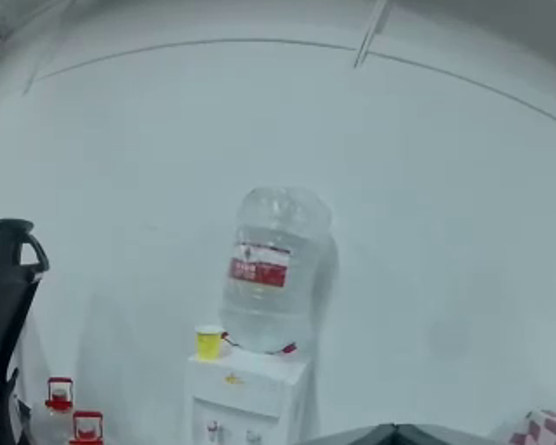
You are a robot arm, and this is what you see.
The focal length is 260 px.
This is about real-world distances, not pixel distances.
### The point at column 256, row 233 is how far from the point at column 249, row 263?
8.0 cm.

### Say which is nearer to the lens: the point at column 337, row 426 or the point at column 509, row 105.
The point at column 337, row 426.

### I'd like to know which is nearer the camera: the point at column 261, row 164 or the point at column 435, row 386.
The point at column 435, row 386.

### What's the camera's distance to the point at column 249, row 263?
71.8 cm.

### camera to the point at column 256, row 233 distance pls
73.7 cm.

### How far back from the lens is the point at column 325, row 395?
78.5 cm.

